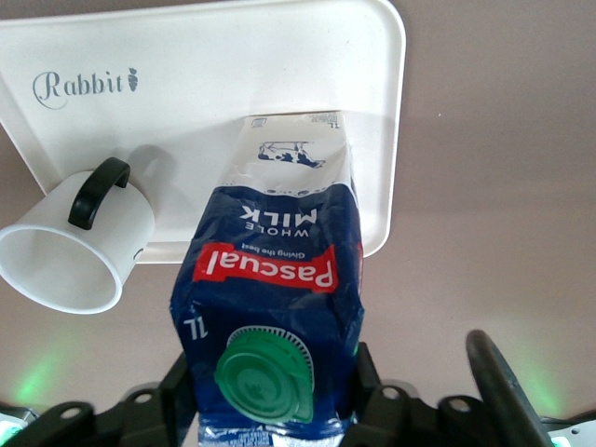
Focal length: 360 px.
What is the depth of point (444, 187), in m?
0.307
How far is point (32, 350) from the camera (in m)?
0.513
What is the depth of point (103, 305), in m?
0.292
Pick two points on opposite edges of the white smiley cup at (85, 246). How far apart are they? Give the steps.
Physical size ≈ 9.3 cm
Edge pixels: (46, 197), (121, 291)
Size in the image = √((121 - 46)² + (291 - 197)²) = 120 px
